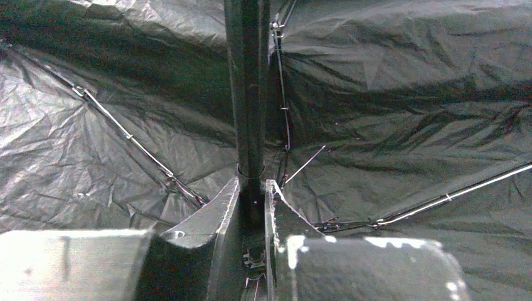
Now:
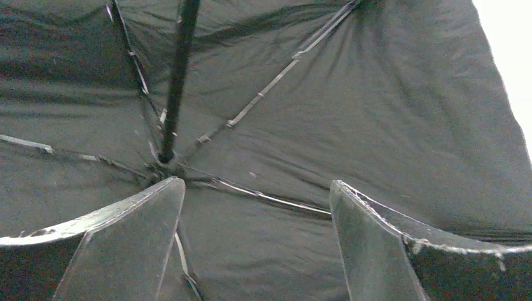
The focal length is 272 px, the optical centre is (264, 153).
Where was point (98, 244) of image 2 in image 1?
on the gripper
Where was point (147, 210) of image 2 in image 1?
on the gripper
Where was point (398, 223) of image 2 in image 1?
on the gripper
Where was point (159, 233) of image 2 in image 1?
on the gripper
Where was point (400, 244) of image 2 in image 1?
on the gripper
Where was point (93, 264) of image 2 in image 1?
on the gripper
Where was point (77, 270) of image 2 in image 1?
on the gripper
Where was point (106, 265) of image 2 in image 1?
on the gripper
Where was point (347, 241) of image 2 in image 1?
on the gripper
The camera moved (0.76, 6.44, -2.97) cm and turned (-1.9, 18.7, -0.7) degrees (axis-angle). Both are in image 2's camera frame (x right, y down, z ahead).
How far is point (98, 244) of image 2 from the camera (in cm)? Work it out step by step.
In image 1: it moves with the camera, so can't triangulate
Estimated depth ≈ 7.6 cm
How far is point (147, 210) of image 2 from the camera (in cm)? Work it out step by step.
In image 1: it moves with the camera, so can't triangulate
Estimated depth ≈ 10.7 cm
